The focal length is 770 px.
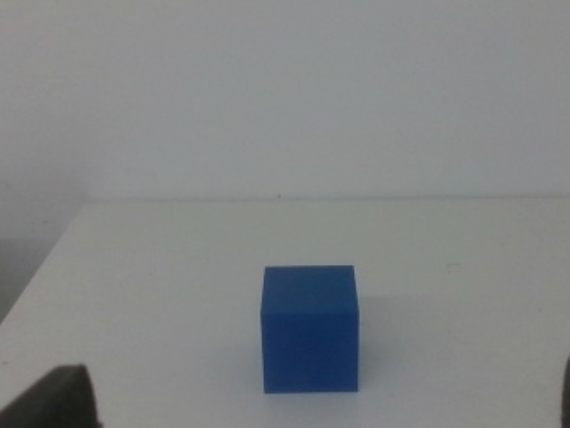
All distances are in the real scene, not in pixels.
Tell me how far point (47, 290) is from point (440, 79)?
13.13 inches

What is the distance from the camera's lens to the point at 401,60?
1.975 ft

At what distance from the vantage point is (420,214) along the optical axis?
0.628 meters

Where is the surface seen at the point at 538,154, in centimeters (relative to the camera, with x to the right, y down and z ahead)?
(20.8, -4.9, 63.1)

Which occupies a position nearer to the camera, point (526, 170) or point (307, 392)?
point (307, 392)

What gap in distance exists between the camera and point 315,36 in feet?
1.958

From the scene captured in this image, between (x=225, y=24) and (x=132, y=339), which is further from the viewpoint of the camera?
(x=225, y=24)

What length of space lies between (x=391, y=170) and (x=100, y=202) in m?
0.249

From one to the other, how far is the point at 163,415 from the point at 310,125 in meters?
0.292

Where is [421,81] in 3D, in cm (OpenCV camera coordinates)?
(10.8, -10.5, 60.9)

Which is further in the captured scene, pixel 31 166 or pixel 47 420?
pixel 31 166

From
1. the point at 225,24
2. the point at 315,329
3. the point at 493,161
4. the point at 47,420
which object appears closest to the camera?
the point at 47,420

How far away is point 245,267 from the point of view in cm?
55.7

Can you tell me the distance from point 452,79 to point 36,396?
544mm

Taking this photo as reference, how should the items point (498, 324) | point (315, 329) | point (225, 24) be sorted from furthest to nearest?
point (225, 24) > point (498, 324) > point (315, 329)

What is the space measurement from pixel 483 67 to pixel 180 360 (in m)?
0.328

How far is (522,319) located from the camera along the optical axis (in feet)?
1.577

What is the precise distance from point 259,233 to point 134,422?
0.743ft

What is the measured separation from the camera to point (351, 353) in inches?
16.15

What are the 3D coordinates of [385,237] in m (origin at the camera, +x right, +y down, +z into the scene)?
(0.078, 0.018, 0.593)

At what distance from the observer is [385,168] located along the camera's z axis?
25.30 inches

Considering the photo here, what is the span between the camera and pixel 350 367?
0.415m

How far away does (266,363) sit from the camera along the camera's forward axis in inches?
16.36
